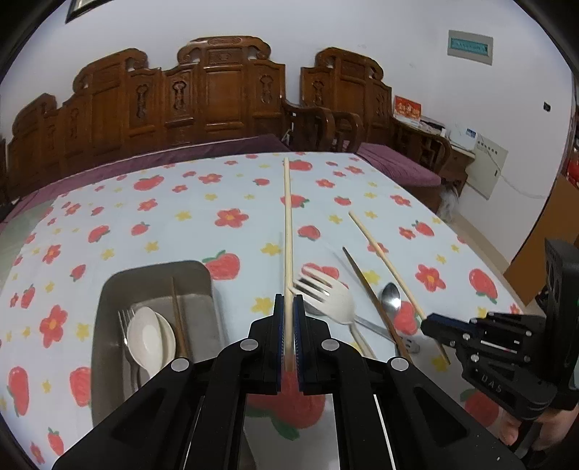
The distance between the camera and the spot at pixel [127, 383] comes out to 144 millimetres.
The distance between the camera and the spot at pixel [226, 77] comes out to 928 millimetres.
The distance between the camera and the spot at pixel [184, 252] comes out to 291 millimetres.
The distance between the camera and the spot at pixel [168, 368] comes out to 61 millimetres.
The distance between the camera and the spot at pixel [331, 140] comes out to 732 millimetres.
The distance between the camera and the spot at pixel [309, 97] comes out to 1133 millimetres.
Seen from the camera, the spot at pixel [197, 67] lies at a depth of 842 millimetres.
